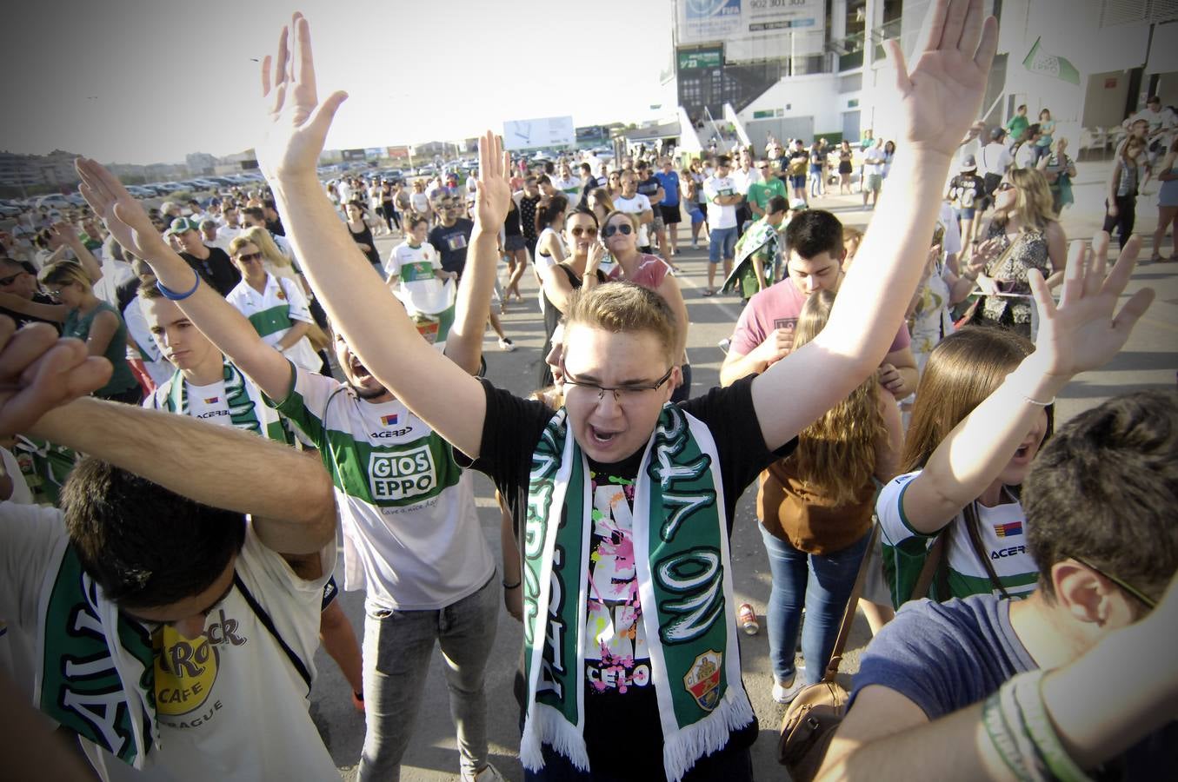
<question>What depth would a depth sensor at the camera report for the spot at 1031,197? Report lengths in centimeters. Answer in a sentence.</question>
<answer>In this image, the depth of the spot at 1031,197 is roughly 281.7 cm.</answer>
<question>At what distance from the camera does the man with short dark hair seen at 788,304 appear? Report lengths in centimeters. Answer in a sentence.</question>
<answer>The z-distance from the camera to the man with short dark hair seen at 788,304 is 219.9 cm.</answer>
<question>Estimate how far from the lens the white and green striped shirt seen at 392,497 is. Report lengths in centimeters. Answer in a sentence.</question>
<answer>The depth of the white and green striped shirt seen at 392,497 is 158.1 cm.</answer>
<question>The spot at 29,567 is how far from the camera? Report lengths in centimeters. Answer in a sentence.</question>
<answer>The camera is separated from the spot at 29,567 by 105.1 cm.</answer>
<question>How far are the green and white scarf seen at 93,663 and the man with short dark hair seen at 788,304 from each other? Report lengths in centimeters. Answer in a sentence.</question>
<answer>The actual distance between the green and white scarf seen at 93,663 and the man with short dark hair seen at 788,304 is close to 194.0 cm.</answer>
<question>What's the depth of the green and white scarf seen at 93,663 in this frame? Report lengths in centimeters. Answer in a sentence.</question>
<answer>The z-distance from the camera to the green and white scarf seen at 93,663 is 101.6 cm.</answer>
